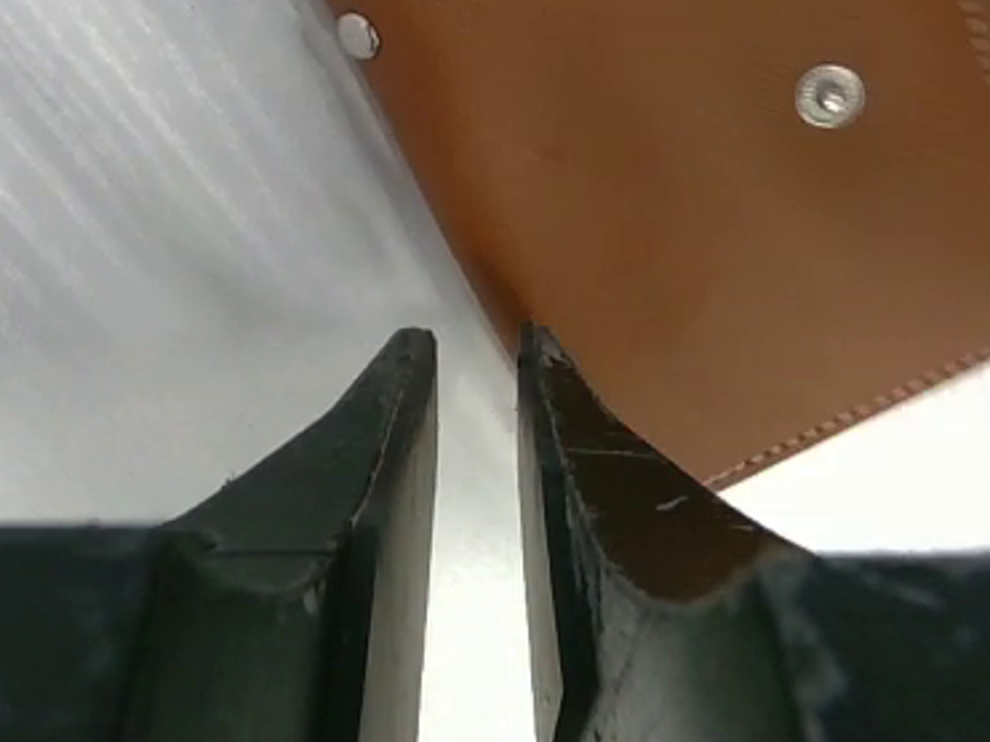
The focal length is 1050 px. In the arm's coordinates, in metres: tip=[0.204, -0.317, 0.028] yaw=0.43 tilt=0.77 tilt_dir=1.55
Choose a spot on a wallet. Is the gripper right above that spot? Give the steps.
Wallet: pixel (681, 30)
Spot straight below the gripper: (436, 326)
Gap right in the image ≈ 0.029 m
Gap up in the image ≈ 0.045 m
Image right, in the arm's axes = (cos(yaw), sin(yaw)) = (cos(0.43), sin(0.43)) = (0.909, 0.417)
Image up, in the arm's axes = (-sin(yaw), cos(yaw)) = (-0.417, 0.909)
Move = gap right × image right + gap up × image up = 0.029 × (0.909, 0.417) + 0.045 × (-0.417, 0.909) = (0.008, 0.053) m
Goal = tip + move = (0.204, -0.317) + (0.008, 0.053) = (0.212, -0.264) m
Length of the move = √(0.008² + 0.053²) = 0.054 m
Lined up (within 0.02 m)? 0.054 ≥ 0.02, so no
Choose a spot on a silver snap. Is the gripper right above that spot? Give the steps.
Silver snap: pixel (831, 92)
Spot straight below the gripper: (436, 326)
Gap right in the image ≈ 0.052 m
Gap up in the image ≈ 0.037 m
Image right, in the arm's axes = (cos(yaw), sin(yaw)) = (cos(0.43), sin(0.43)) = (0.909, 0.417)
Image up, in the arm's axes = (-sin(yaw), cos(yaw)) = (-0.417, 0.909)
Move = gap right × image right + gap up × image up = 0.052 × (0.909, 0.417) + 0.037 × (-0.417, 0.909) = (0.032, 0.055) m
Goal = tip + move = (0.204, -0.317) + (0.032, 0.055) = (0.236, -0.262) m
Length of the move = √(0.032² + 0.055²) = 0.064 m
Lined up (within 0.02 m)? 0.064 ≥ 0.02, so no
